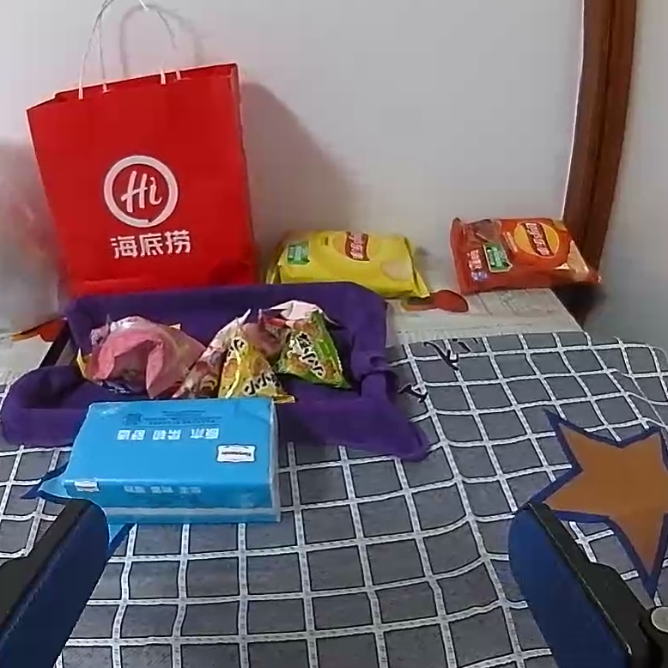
| the yellow chips bag at 377,263 camera range | 25 inches |
| required jaw opening for the blue tissue pack | 4 inches |
| camera range to the blue tissue pack | 14 inches |
| camera-to-purple cloth at 43,406 distance | 18 inches |
